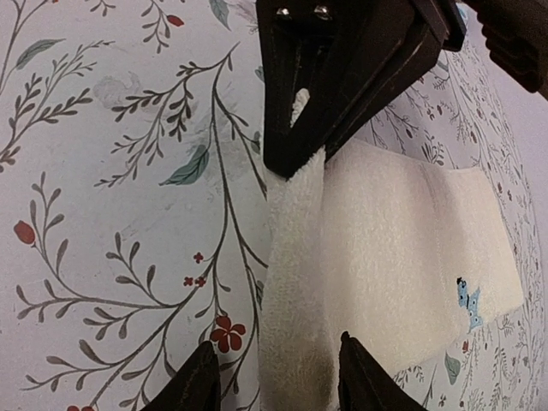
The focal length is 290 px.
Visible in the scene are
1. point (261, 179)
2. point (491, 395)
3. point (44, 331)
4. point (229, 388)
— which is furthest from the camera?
point (491, 395)

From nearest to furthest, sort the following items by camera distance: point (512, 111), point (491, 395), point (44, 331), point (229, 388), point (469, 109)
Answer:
point (44, 331) < point (229, 388) < point (491, 395) < point (469, 109) < point (512, 111)

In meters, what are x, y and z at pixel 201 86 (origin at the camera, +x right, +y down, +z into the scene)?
(-0.037, -0.058, 0.134)

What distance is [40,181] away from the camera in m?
0.090

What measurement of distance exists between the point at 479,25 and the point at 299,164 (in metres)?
0.645

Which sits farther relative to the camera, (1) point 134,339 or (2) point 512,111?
(2) point 512,111

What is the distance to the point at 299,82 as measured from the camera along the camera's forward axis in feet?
0.369

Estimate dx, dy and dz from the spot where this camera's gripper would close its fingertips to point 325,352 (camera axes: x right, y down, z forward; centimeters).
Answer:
(1.8, 0.6, 1.0)

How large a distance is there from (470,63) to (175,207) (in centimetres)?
51.0

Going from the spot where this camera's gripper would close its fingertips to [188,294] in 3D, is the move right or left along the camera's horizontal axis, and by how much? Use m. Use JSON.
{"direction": "left", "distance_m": 0.035}

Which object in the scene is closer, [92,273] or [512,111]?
[92,273]

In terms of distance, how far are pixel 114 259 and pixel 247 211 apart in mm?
60

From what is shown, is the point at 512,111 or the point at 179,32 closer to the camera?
the point at 179,32

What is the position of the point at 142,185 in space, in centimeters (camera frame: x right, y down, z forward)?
(-5.4, -0.7, 11.0)

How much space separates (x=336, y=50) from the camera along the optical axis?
83 mm

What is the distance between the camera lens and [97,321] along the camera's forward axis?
0.089 metres

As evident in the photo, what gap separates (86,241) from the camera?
94 mm

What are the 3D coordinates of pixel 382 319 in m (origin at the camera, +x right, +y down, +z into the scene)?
(0.055, 0.060, 0.136)

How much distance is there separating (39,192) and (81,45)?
0.252ft

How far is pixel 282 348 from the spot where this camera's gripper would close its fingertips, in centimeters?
0.2

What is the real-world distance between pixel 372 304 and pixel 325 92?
103 millimetres

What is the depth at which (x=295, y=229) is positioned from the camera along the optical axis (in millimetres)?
104

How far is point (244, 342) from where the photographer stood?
0.369ft

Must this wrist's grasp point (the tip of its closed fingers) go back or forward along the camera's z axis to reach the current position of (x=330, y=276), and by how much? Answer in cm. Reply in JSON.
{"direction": "forward", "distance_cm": 3.5}

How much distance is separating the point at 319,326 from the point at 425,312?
0.299 ft

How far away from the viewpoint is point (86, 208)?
0.319 ft

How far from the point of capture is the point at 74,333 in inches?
3.28
